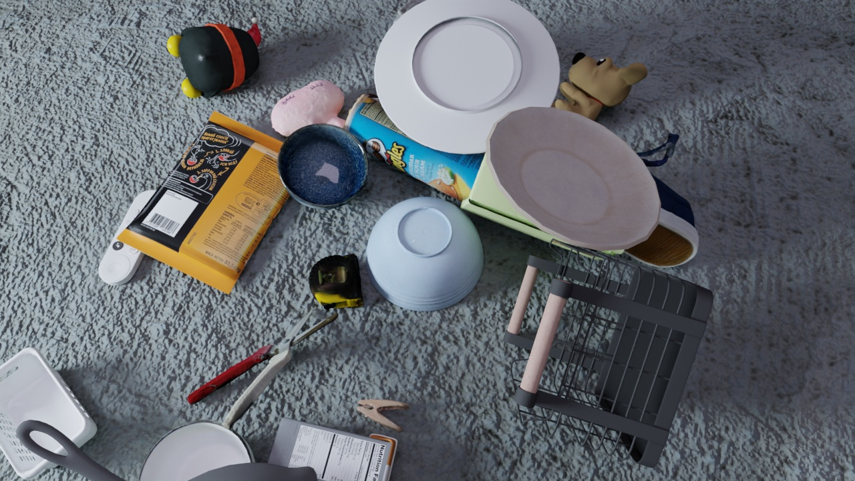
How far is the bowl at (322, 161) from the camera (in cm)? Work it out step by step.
Opposite edges: (277, 165), (368, 165)
Physical span ≈ 11.8 cm
Apparent span = 368 - 277 = 91 px
Focal length ≈ 610 px
Depth = focal length × physical span / apparent span = 610 × 11.8 / 91 = 79.1 cm
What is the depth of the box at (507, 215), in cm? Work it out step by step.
Opposite edges: (484, 155), (569, 249)
Physical span ≈ 14.6 cm
Apparent span = √((569 - 484)² + (249 - 155)²) = 127 px
Depth = focal length × physical span / apparent span = 610 × 14.6 / 127 = 70.1 cm
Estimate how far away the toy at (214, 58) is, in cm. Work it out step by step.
Opposite edges: (168, 51), (258, 23)
Physical span ≈ 13.4 cm
Apparent span = √((258 - 168)² + (51 - 23)²) = 94 px
Depth = focal length × physical span / apparent span = 610 × 13.4 / 94 = 87.0 cm
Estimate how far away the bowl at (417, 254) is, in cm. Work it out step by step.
Opposite edges: (365, 254), (483, 254)
Physical span ≈ 14.4 cm
Apparent span = 483 - 365 = 118 px
Depth = focal length × physical span / apparent span = 610 × 14.4 / 118 = 74.4 cm
